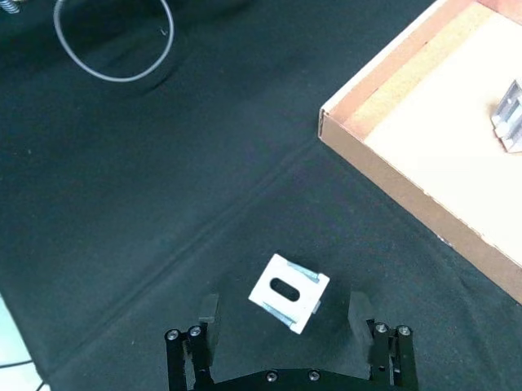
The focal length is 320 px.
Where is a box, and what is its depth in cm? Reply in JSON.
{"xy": [409, 121], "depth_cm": 25.1}
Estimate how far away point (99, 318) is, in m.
0.224
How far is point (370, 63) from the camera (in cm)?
22.8
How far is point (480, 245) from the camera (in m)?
0.190
